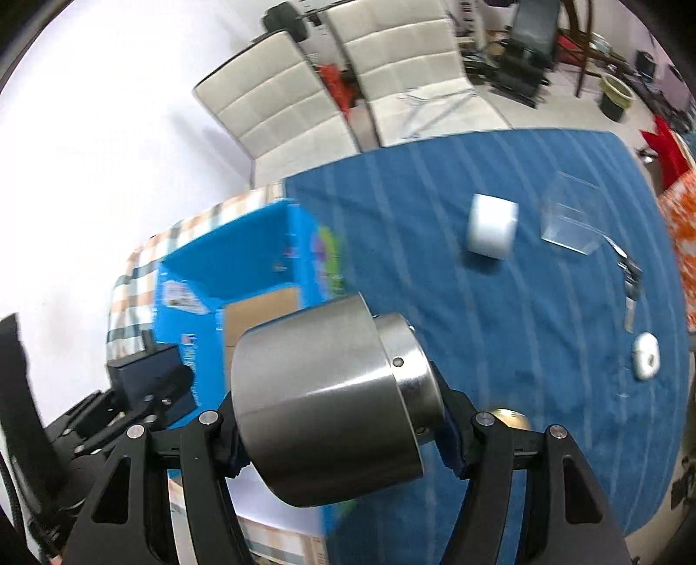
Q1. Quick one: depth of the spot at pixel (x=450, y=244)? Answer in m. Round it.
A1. 0.29 metres

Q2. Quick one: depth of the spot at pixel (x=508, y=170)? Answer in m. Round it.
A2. 0.28 metres

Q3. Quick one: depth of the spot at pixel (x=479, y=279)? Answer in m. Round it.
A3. 0.27 metres

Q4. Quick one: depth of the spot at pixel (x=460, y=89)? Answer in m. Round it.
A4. 0.65 metres

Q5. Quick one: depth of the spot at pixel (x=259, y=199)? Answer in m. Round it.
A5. 0.41 metres

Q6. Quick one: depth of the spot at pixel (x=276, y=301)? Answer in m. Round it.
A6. 0.35 metres

